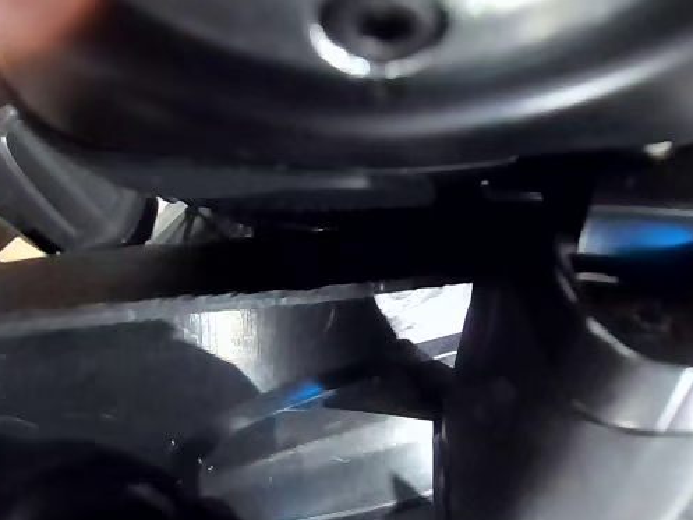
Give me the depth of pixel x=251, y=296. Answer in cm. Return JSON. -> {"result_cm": 6.6}
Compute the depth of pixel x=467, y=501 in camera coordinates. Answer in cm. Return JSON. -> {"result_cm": 7.3}
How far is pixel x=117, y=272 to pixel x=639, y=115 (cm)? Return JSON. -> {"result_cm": 7.2}
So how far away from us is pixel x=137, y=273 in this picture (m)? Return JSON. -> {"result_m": 0.067}
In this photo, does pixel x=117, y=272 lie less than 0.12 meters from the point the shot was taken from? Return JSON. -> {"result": true}
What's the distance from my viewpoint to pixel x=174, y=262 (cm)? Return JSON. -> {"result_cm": 7.0}
